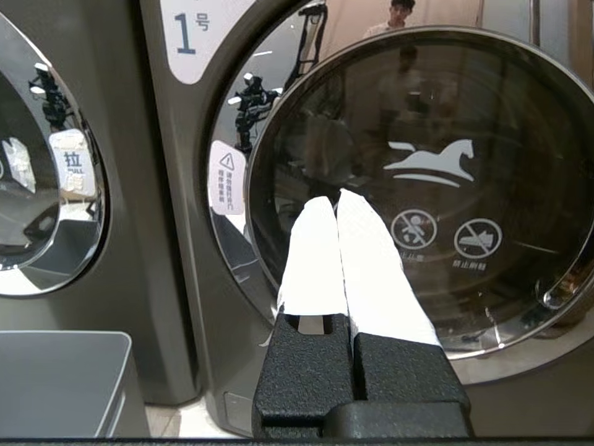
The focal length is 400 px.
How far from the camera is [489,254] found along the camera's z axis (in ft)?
1.561

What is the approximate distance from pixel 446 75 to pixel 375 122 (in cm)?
8.3

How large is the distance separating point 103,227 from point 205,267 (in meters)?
0.177

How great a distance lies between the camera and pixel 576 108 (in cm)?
38.4

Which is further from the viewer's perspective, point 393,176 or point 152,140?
point 152,140

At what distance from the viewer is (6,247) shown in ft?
2.277

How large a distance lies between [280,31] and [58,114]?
33.9cm

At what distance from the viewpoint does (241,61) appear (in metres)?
0.435

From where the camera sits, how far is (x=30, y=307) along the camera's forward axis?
2.531 ft

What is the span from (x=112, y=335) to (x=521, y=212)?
0.645m

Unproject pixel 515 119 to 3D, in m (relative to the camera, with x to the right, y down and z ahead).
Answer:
(0.221, -0.104, 0.403)

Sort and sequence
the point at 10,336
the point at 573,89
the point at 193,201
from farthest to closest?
the point at 10,336 → the point at 193,201 → the point at 573,89

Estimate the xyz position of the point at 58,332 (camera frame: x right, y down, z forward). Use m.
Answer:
(-0.403, 0.185, 0.680)

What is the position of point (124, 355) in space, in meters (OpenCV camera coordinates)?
(-0.303, 0.232, 0.705)

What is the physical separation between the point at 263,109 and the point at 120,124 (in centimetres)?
22.3

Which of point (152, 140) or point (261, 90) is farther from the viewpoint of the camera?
point (152, 140)

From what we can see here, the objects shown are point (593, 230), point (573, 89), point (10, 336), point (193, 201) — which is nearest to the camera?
point (573, 89)

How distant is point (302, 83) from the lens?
0.426 metres

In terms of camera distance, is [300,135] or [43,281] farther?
[43,281]

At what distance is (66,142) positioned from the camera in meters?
0.560

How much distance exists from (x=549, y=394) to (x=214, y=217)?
1.759ft

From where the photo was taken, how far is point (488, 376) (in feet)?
1.815

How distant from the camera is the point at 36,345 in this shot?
2.270 feet
